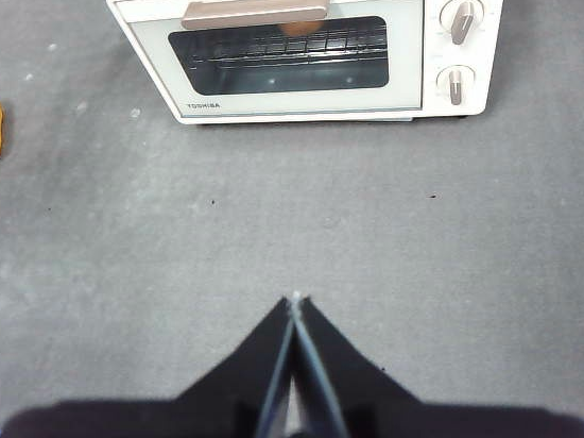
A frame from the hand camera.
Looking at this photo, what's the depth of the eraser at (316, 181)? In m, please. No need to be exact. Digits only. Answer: not found
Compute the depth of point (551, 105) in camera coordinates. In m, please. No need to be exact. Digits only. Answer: 0.54
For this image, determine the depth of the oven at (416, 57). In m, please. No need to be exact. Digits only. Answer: 0.47
